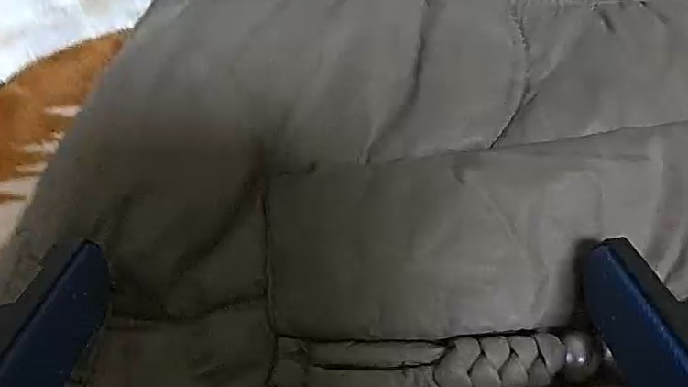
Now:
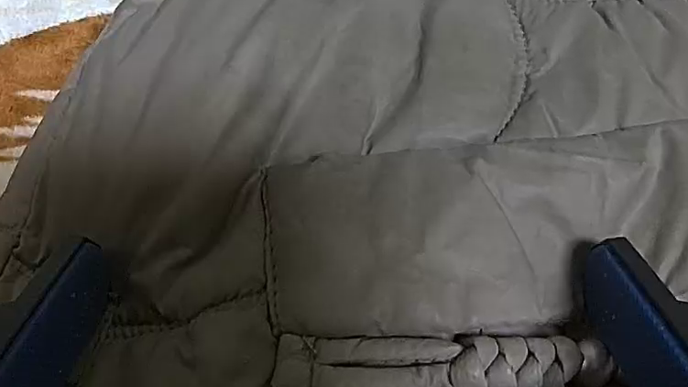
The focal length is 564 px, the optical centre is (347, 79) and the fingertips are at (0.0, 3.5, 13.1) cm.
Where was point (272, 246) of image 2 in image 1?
[271, 252]
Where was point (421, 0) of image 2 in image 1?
[422, 11]
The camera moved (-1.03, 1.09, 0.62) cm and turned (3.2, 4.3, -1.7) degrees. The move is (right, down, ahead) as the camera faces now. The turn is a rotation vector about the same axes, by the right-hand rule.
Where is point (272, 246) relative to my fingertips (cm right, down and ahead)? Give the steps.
Match in image 1: (271, 252)
Lens distortion: small
Without the rotation = (271, 252) rotated by (-3.2, -4.3, 1.7) degrees = (220, 287)
Parallax in x = 220 - 272 = -52 px
Pixels from centre = 220 - 347 = -127 px
Depth = (focal length × move right - pixels from centre × move ahead) / parallax = (564 × (-1.03) - (-127) × 0.62) / (-52) = (-580.92 - (-78.74)) / (-52) = -502.18 / (-52) = 9.7 cm
Right of the camera = (x - centre x) × depth / focal length = (272 - 347) × 9.7 / 564 = -1.3 cm
Down from the camera = (y - centre y) × depth / focal length = (246 - 79) × 9.7 / 564 = 2.9 cm
Offset = (right, down, depth) - fingertips = (-1.3, 2.9, 9.7) - (0.0, 3.5, 13.1) = (-1.3, -0.6, -3.4) cm
Between the fingers? maybe
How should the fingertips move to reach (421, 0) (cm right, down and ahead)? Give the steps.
Match in image 1: (422, 11)
Lens distortion: small
Without the rotation = (422, 11) rotated by (-3.2, -4.3, 1.7) degrees = (380, 45)
Parallax in y = 45 - 0 = 45 px
Pixels from centre = 45 - 79 = -34 px
Depth = (focal length × move down - pixels from centre × move ahead) / parallax = (564 × 1.09 - (-34) × 0.62) / 45 = (614.76 - (-21.08)) / 45 = 635.84 / 45 = 14.1 cm
Right of the camera = (x - centre x) × depth / focal length = (421 - 347) × 14.1 / 564 = 1.8 cm
Down from the camera = (y - centre y) × depth / focal length = (0 - 79) × 14.1 / 564 = -2.0 cm
Offset = (right, down, depth) - fingertips = (1.8, -2.0, 14.1) - (0.0, 3.5, 13.1) = (1.8, -5.5, 1.0) cm
Between the fingers? no
